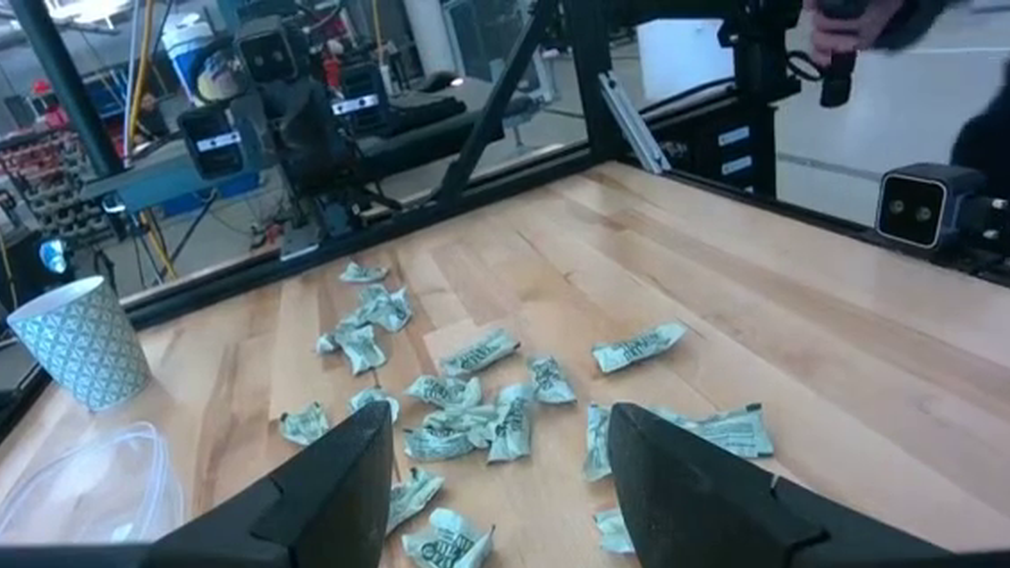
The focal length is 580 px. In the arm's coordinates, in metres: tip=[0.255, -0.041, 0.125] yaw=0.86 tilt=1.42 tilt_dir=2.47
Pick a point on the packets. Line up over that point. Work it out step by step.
Packets: at (510, 429)
Going straight down, the gripper lands: below the image
Gap right in the image ≈ -0.011 m
Gap up in the image ≈ 0.136 m
Image right, in the arm's axes = (cos(yaw), sin(yaw)) = (cos(0.86), sin(0.86)) = (0.652, 0.758)
Image up, in the arm's axes = (-sin(yaw), cos(yaw)) = (-0.758, 0.652)
Move = gap right × image right + gap up × image up = -0.011 × (0.652, 0.758) + 0.136 × (-0.758, 0.652) = (-0.110, 0.080) m
Goal = tip + move = (0.255, -0.041) + (-0.110, 0.080) = (0.145, 0.039) m
Length of the move = √((-0.110)² + 0.080²) = 0.136 m
Lined up already (within 0.02 m)? 0.136 ≥ 0.02, so no
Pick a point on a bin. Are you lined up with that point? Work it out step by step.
Bin: at (84, 349)
Going straight down, the gripper lands: below the image
Gap right in the image ≈ -0.315 m
Gap up in the image ≈ 0.284 m
Image right, in the arm's axes = (cos(yaw), sin(yaw)) = (cos(0.86), sin(0.86)) = (0.652, 0.758)
Image up, in the arm's axes = (-sin(yaw), cos(yaw)) = (-0.758, 0.652)
Move = gap right × image right + gap up × image up = -0.315 × (0.652, 0.758) + 0.284 × (-0.758, 0.652) = (-0.421, -0.054) m
Goal = tip + move = (0.255, -0.041) + (-0.421, -0.054) = (-0.166, -0.095) m
Length of the move = √((-0.421)² + (-0.054)²) = 0.424 m
Lined up (within 0.02 m)? 0.424 ≥ 0.02, so no
